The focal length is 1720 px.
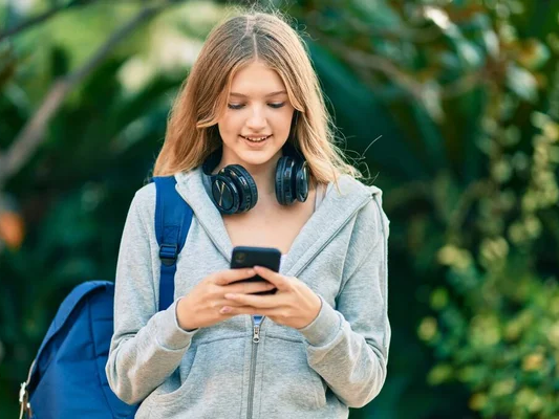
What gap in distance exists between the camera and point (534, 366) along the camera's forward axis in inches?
258

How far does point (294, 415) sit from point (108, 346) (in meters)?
0.50

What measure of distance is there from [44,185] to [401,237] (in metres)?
2.21

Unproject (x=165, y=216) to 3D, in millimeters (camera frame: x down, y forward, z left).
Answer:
(12, 3068, 204)

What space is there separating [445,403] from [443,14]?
8.99ft

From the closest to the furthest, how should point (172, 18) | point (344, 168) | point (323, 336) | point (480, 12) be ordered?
point (323, 336)
point (344, 168)
point (480, 12)
point (172, 18)

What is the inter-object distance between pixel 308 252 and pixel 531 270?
5.17 m

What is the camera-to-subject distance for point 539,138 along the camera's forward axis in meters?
7.07

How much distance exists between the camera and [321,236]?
3.04m

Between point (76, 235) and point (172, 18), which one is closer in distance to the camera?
point (76, 235)

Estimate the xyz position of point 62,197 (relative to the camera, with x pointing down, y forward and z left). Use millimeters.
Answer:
(-69, 9814, 1237)

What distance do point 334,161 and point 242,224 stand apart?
0.31 metres

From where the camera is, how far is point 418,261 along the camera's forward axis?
27.2 ft

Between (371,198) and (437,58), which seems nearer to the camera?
(371,198)

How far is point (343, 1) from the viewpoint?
754cm

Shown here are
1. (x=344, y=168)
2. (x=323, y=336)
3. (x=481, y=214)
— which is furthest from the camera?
(x=481, y=214)

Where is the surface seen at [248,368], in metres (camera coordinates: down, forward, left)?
(0.27, 2.92, 0.05)

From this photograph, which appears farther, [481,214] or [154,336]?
[481,214]

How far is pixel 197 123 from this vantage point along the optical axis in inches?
124

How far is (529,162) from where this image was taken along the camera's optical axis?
855cm

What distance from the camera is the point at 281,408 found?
2912mm

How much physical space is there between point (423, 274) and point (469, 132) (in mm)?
760

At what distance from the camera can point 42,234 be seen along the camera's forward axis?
9.37 metres
